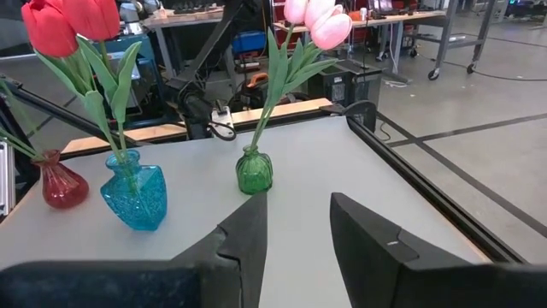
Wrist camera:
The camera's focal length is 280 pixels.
Pixel (399, 293) or pixel (505, 80), which one's closer?
A: pixel (399, 293)
B: pixel (505, 80)
A
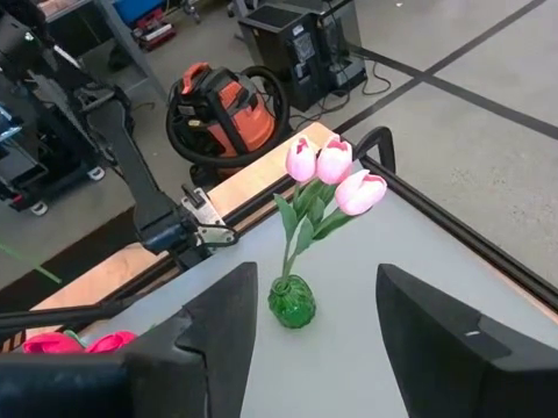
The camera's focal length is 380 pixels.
Pixel (509, 52) or pixel (430, 213), which one's closer?
A: pixel (509, 52)
B: pixel (430, 213)
B
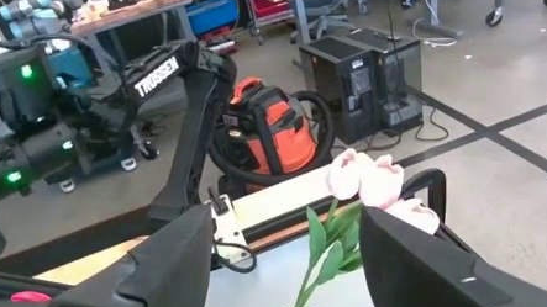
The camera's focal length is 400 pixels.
Pixel (135, 163) or pixel (220, 260), which one's closer?
A: pixel (135, 163)
B: pixel (220, 260)
B
